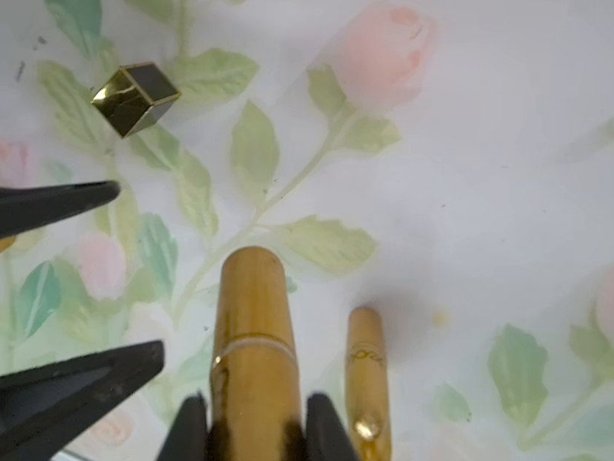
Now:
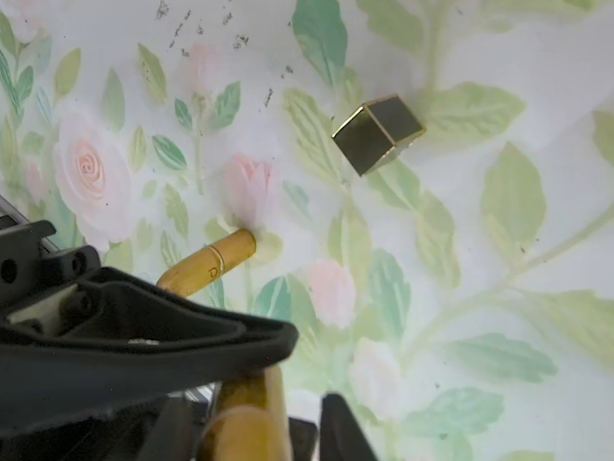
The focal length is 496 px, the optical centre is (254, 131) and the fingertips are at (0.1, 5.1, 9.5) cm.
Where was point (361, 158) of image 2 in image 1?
[122, 120]
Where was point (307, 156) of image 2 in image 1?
[67, 129]
